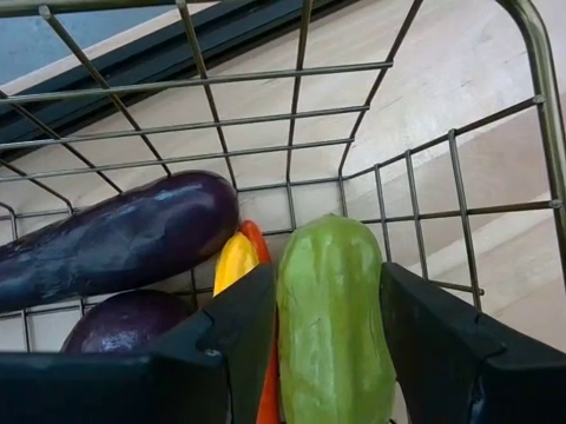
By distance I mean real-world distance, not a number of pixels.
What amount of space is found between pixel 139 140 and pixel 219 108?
4.7cm

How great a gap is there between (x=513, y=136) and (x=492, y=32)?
0.205ft

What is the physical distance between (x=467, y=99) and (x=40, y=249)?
232 millimetres

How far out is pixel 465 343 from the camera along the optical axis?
0.196ft

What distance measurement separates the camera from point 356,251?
0.532 feet

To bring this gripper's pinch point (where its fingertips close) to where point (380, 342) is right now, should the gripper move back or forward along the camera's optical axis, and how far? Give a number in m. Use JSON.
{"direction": "forward", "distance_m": 0.048}

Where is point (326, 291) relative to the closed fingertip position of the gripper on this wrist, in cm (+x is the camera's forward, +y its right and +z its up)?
(5.0, 0.5, -1.3)

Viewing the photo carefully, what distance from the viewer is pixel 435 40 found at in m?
0.219

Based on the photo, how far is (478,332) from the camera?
0.063 metres

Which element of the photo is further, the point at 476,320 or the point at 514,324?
the point at 514,324

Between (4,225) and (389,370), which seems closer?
(389,370)

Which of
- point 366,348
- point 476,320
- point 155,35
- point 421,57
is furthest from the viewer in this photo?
point 421,57

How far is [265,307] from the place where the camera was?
0.290 ft

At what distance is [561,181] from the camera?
0.085m

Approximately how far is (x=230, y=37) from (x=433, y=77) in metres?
0.116

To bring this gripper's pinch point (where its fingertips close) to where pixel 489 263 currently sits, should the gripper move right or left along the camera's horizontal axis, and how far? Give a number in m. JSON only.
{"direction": "right", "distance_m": 0.104}

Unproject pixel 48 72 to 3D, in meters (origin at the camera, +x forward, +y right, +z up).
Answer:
(0.203, -0.123, 0.073)

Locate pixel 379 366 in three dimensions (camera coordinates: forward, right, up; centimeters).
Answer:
(15.5, 4.0, -6.4)

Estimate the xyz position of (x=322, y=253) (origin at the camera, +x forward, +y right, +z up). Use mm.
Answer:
(163, 17, -18)

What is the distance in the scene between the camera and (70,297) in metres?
0.170

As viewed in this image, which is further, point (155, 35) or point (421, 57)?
point (421, 57)

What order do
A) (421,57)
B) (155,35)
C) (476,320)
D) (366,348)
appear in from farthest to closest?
1. (421,57)
2. (155,35)
3. (366,348)
4. (476,320)

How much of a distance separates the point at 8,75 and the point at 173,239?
135mm

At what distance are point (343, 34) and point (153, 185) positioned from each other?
136mm

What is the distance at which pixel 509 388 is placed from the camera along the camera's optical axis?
4.6 centimetres

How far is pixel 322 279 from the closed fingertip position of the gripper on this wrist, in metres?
0.052

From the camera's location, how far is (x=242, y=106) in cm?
21.3
